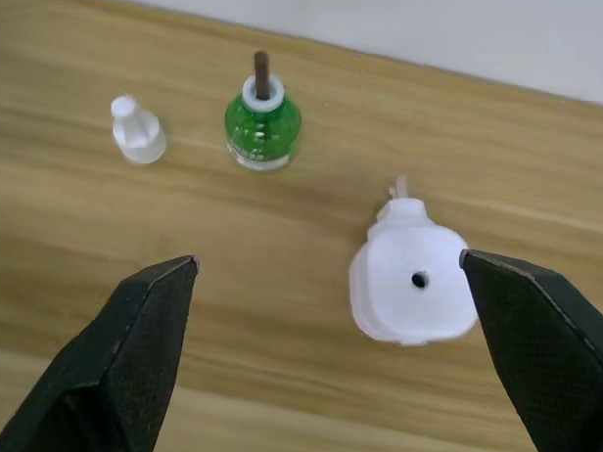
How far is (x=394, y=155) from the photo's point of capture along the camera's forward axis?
23.9cm

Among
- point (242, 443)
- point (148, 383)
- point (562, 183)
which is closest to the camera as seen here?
point (148, 383)

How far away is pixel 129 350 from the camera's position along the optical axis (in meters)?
0.06

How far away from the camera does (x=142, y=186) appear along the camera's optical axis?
22.3 cm

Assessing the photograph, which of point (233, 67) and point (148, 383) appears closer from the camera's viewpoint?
point (148, 383)

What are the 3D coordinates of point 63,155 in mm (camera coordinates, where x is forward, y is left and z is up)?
(222, 141, 42)

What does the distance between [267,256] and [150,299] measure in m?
0.15

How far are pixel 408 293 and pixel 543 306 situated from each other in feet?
0.33

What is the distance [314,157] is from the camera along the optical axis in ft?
0.77

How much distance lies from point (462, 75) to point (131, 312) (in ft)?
0.87

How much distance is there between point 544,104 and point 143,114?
0.26 meters

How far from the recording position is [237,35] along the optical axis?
9.93 inches

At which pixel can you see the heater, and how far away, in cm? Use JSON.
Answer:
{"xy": [413, 286], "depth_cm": 17.2}

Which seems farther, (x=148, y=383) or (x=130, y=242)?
(x=130, y=242)

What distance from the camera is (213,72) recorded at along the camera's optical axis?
0.24 metres

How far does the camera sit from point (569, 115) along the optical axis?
259 millimetres

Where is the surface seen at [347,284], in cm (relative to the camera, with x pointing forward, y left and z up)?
(21.4, -2.6, -3.2)

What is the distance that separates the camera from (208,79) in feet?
0.80
